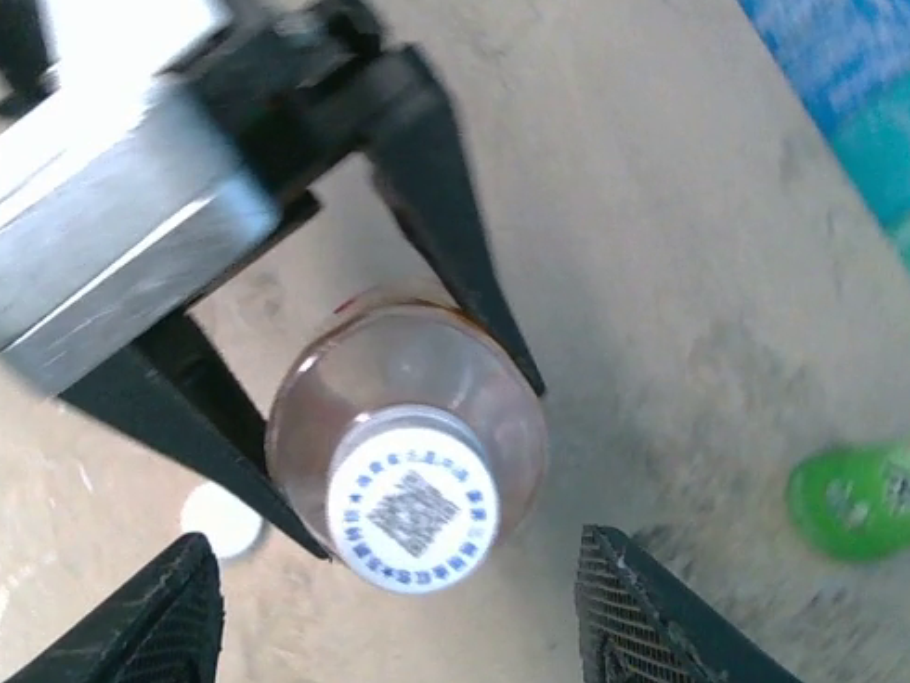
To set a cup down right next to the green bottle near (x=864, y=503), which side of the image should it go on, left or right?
right
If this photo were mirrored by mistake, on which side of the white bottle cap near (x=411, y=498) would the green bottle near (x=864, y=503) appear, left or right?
left
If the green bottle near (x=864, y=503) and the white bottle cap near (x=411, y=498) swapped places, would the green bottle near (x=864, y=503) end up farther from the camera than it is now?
no
